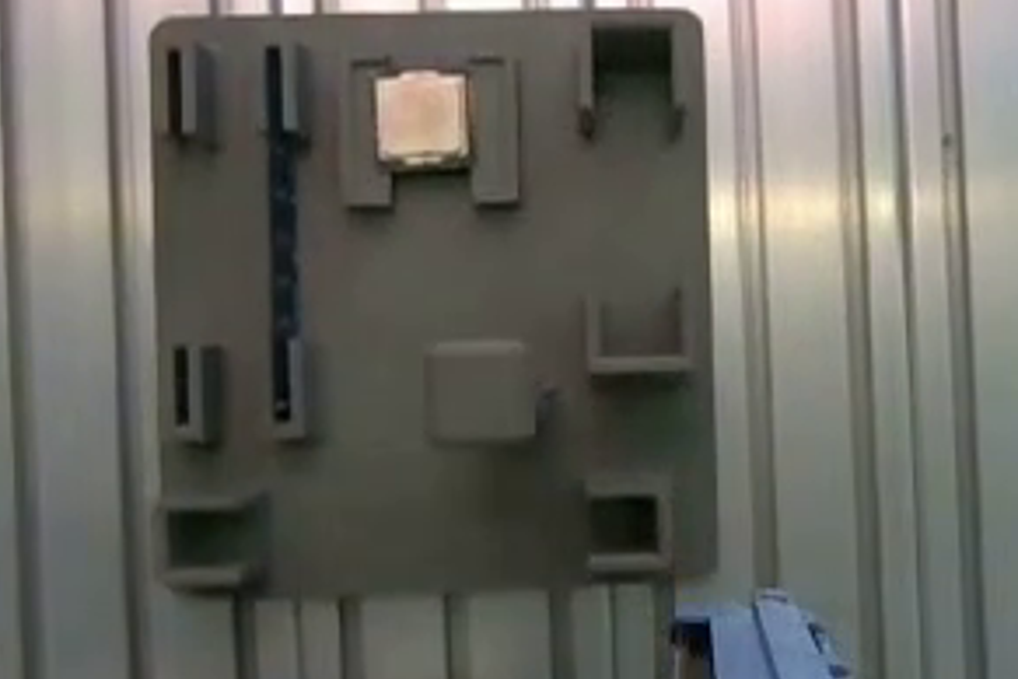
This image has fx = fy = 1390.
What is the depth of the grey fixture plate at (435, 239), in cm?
52.3
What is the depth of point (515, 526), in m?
0.525
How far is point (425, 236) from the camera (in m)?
0.521
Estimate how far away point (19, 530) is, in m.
0.520
